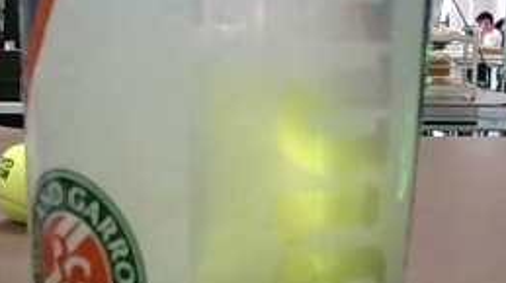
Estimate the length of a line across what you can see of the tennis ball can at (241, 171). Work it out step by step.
Actual span ≈ 5.7 cm
Endpoints: (28, 171), (411, 171)
Apparent span = 411 - 28 = 383 px
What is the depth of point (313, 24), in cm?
9.8
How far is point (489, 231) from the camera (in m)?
0.622
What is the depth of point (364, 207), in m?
0.107
